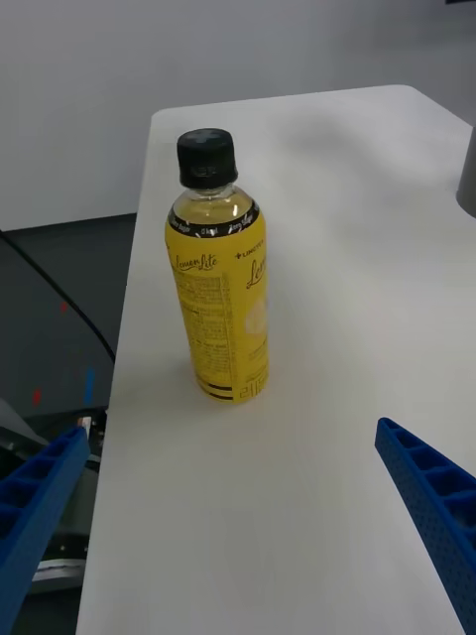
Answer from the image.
### Who's closer to the camera, the surface at (x=193, y=399) or the plastic bottle @ (x=219, y=273)?
In the depth comparison of the surface at (x=193, y=399) and the plastic bottle @ (x=219, y=273), the closer one is the plastic bottle @ (x=219, y=273).

### I'd like the distance from the camera to the surface at (x=57, y=111).
The surface at (x=57, y=111) lies at roughly 61.0 inches from the camera.

### Can you tell how far the surface at (x=293, y=182) is from the camera?
In camera coordinates, the surface at (x=293, y=182) has a depth of 23.5 inches.

### camera to the surface at (x=459, y=72) distance pls
The surface at (x=459, y=72) appears at a camera distance of 65.7 inches.

### Give me the range from the camera to the surface at (x=273, y=591).
The surface at (x=273, y=591) is at a depth of 8.9 inches.

